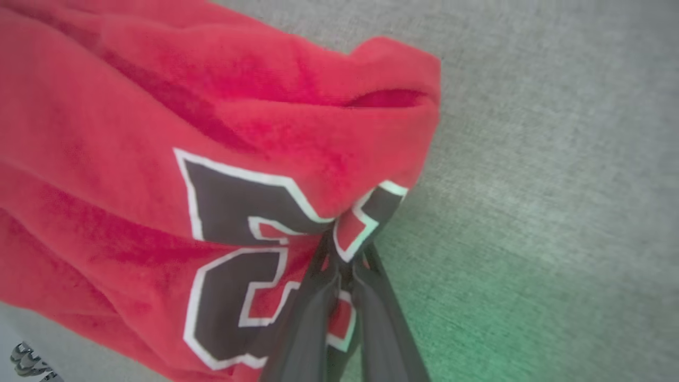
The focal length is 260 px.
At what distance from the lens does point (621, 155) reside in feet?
0.276

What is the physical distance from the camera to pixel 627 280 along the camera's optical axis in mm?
82

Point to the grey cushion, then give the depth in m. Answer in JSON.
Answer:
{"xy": [530, 159], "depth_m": 0.089}

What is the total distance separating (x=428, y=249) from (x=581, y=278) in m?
0.051

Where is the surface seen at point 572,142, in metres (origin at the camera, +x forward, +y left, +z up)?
(0.087, -0.080, 0.016)

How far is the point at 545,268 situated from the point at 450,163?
47mm

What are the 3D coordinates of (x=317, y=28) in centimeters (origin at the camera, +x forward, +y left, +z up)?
(10.5, 0.9, 6.6)

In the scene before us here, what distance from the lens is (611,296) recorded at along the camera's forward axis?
83mm

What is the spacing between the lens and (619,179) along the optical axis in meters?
0.084

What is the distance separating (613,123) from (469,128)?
48 millimetres

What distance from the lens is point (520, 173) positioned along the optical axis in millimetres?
89

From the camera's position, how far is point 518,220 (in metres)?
0.088

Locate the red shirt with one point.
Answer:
(159,132)

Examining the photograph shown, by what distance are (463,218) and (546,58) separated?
2.54 inches

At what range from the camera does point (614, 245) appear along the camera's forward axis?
0.272 feet

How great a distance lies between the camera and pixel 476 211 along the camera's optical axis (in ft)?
0.297
